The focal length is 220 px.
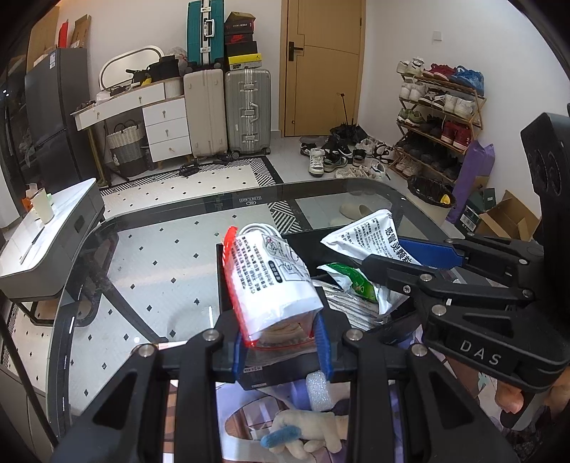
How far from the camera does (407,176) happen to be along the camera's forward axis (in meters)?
1.486

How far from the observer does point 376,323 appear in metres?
0.158

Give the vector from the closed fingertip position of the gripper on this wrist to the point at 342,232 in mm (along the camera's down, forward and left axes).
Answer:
(-38, 22, -42)

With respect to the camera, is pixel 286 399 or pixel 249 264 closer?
pixel 249 264

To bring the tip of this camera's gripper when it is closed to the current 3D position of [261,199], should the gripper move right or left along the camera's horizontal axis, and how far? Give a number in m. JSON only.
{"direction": "left", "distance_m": 0.043}

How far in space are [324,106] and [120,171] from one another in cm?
209.3

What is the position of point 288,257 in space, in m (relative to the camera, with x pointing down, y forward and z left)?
(0.010, 0.109, -0.002)

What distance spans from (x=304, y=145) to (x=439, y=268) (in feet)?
5.638

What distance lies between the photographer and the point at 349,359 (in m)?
0.068

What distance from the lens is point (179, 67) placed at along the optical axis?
44.66 inches

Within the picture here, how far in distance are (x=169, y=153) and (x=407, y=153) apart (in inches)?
73.13

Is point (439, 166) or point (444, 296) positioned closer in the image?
point (444, 296)

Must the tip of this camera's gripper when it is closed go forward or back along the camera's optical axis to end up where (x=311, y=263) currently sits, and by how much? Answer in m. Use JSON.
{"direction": "forward", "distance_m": 0.099}

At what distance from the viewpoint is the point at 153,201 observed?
46.61 inches

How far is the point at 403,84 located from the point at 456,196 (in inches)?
36.24

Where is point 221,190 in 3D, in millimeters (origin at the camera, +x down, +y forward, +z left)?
(-283, 1270, 376)

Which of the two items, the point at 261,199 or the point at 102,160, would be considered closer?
the point at 261,199

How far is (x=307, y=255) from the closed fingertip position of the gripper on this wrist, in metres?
0.096

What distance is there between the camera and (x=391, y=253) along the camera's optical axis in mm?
148

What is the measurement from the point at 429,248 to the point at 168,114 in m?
1.744

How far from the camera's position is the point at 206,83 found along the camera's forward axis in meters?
1.199

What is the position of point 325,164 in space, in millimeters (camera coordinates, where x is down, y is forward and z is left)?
(-512, 1466, -293)

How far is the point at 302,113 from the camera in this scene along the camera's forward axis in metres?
2.002

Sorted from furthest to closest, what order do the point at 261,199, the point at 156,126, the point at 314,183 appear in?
1. the point at 156,126
2. the point at 314,183
3. the point at 261,199

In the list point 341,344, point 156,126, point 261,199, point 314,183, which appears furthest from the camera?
point 156,126

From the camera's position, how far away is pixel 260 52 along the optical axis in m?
1.472

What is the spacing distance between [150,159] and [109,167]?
0.542m
